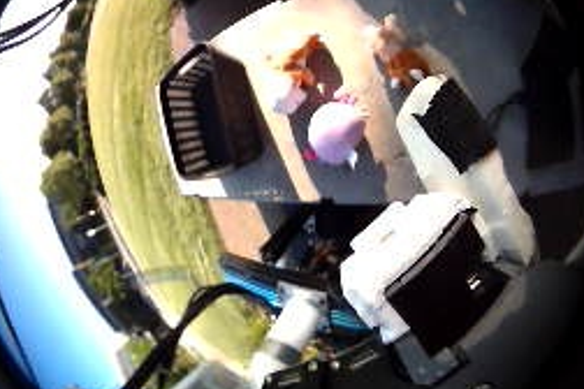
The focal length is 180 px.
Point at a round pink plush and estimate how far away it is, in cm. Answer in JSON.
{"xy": [339, 126], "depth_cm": 31.8}
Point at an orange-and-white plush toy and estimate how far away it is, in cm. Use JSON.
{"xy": [409, 68], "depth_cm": 23.9}
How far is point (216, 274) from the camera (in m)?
2.176
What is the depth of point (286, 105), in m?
0.372
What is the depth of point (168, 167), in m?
1.925
